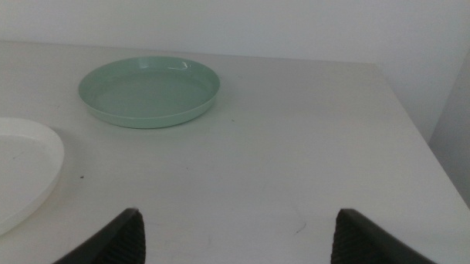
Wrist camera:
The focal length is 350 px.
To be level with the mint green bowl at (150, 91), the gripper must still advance 0.378 m.
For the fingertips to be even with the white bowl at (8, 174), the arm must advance 0.204 m.
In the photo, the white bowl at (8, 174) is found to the left of the gripper.
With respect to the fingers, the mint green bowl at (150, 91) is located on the left.
